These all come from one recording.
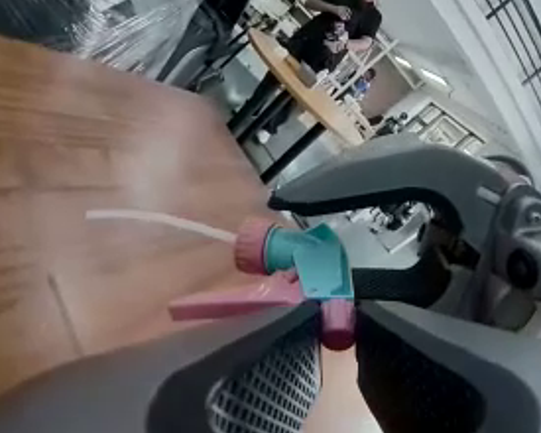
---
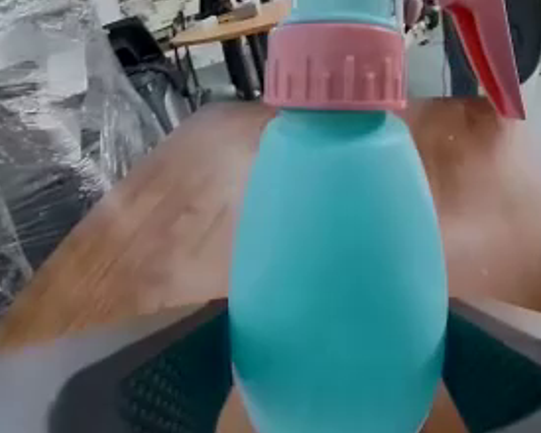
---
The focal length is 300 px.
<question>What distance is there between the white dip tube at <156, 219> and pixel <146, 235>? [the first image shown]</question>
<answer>Approximately 2.6 centimeters</answer>
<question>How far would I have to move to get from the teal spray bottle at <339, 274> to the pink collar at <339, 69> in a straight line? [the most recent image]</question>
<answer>Approximately 4.0 centimeters</answer>
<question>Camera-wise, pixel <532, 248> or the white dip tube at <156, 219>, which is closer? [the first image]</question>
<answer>Pixel <532, 248></answer>
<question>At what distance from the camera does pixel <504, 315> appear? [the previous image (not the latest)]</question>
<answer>Approximately 10.9 centimeters</answer>
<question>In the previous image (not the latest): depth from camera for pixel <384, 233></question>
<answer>Approximately 319.7 centimeters</answer>
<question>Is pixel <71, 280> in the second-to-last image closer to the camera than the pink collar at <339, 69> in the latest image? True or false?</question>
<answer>False</answer>
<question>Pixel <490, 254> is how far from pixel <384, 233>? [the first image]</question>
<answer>Approximately 330.6 centimeters</answer>
